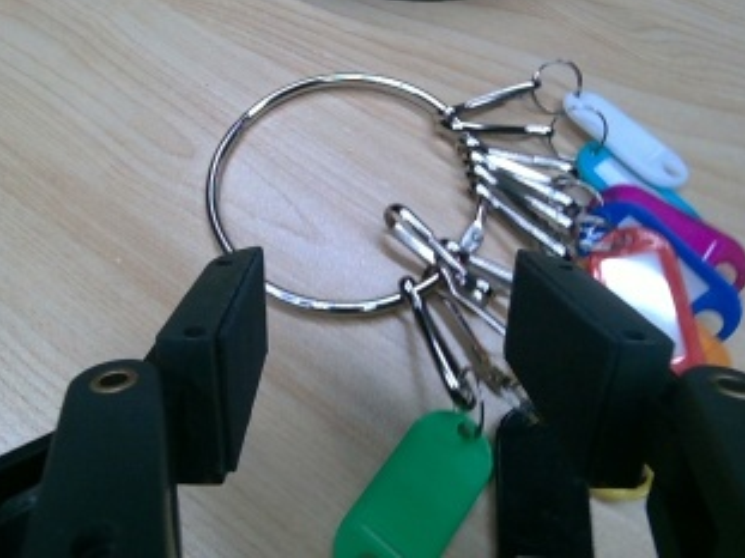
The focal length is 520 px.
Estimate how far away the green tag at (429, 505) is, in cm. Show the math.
True size: about 2.1 cm
Edges: (379, 472), (458, 525)
Size in the image = sqrt((458 - 379)^2 + (525 - 472)^2) = 95 px
Distance = focal length * true size / size in the image = 520 * 2.1 / 95 = 11.5 cm
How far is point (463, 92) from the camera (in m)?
0.18
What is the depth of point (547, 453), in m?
0.12
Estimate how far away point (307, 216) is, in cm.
15.5
